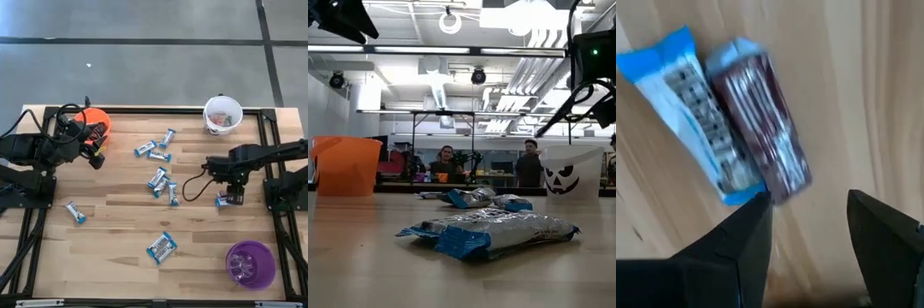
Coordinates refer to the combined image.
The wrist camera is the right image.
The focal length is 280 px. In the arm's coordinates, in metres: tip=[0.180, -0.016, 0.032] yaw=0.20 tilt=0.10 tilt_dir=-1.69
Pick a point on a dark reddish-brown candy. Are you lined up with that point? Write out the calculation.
Dark reddish-brown candy: at (764, 120)
Where the gripper would land: (809, 151)
Error right in the image ~ -0.022 m
Error up in the image ~ 0.023 m
Image right, in the arm's axes = (cos(yaw), sin(yaw)) = (cos(0.20), sin(0.20)) = (0.980, 0.199)
Image up, in the arm's axes = (-sin(yaw), cos(yaw)) = (-0.199, 0.980)
Move = error right * image right + error up * image up = -0.022 * (0.980, 0.199) + 0.023 * (-0.199, 0.980) = (-0.026, 0.018) m
Goal = tip + move = (0.180, -0.016) + (-0.026, 0.018) = (0.154, 0.002) m
Distance to move = sqrt((-0.026)**2 + 0.018**2) = 0.032 m
Lined up (within 0.02 m)? 0.032 >= 0.02, so no
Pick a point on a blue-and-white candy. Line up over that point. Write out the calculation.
Blue-and-white candy: at (700, 120)
Where the gripper would land: (809, 151)
Error right in the image ~ -0.051 m
Error up in the image ~ 0.022 m
Image right, in the arm's axes = (cos(yaw), sin(yaw)) = (cos(0.20), sin(0.20)) = (0.980, 0.199)
Image up, in the arm's axes = (-sin(yaw), cos(yaw)) = (-0.199, 0.980)
Move = error right * image right + error up * image up = -0.051 * (0.980, 0.199) + 0.022 * (-0.199, 0.980) = (-0.054, 0.011) m
Goal = tip + move = (0.180, -0.016) + (-0.054, 0.011) = (0.126, -0.005) m
Distance to move = sqrt((-0.054)**2 + 0.011**2) = 0.055 m
Lined up before the move (within 0.02 m)? 0.055 >= 0.02, so no
